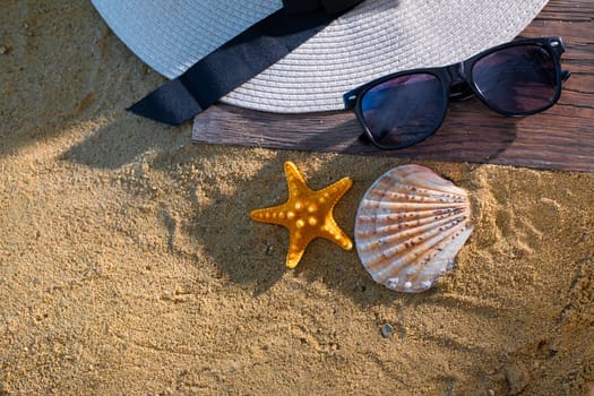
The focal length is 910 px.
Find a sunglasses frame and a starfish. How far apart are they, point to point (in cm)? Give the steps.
Sunglasses frame: pixel (458, 79), depth ≈ 59.0 cm
Starfish: pixel (307, 214), depth ≈ 60.6 cm
Gap in the image plane ≈ 13.2 cm
Depth gap = 60.6 − 59.0 = 1.6 cm
Total distance = √(gap in the image plane² + depth gap²) = √(13.2² + 1.6²) = 13.3 cm
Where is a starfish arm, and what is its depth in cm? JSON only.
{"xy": [270, 215], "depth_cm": 61.0}
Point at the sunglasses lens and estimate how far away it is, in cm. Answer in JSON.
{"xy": [517, 79], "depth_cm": 59.2}
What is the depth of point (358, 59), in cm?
61.3
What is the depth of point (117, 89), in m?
0.653
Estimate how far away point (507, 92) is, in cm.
59.5
